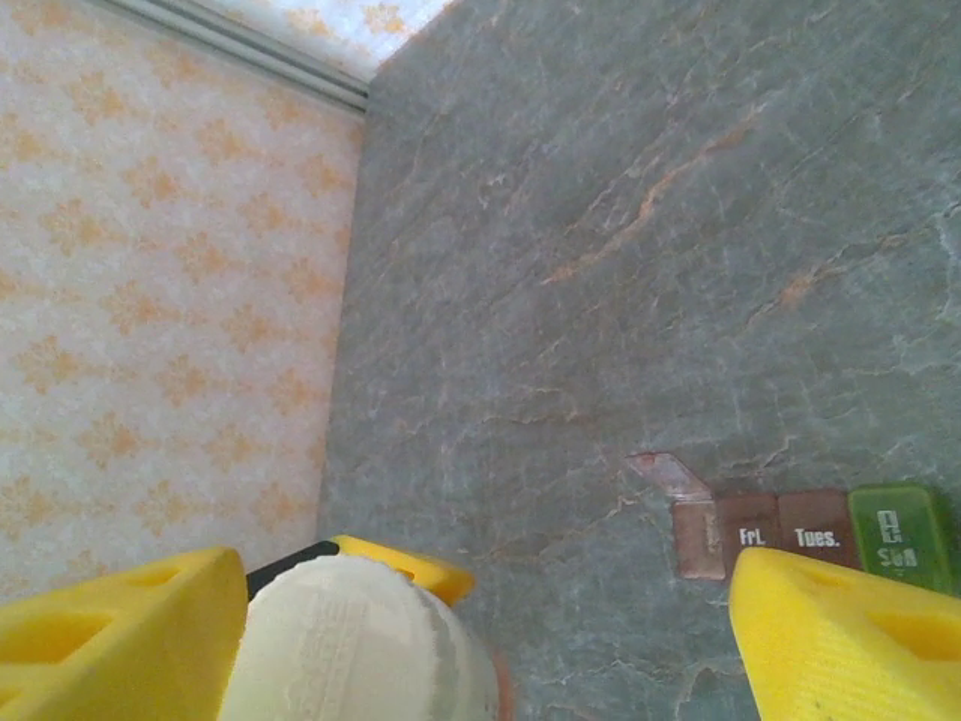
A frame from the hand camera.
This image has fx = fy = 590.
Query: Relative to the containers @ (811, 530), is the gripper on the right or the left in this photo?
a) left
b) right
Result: a
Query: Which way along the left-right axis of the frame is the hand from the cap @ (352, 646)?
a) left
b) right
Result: b
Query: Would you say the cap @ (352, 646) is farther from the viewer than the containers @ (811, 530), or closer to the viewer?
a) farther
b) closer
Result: b
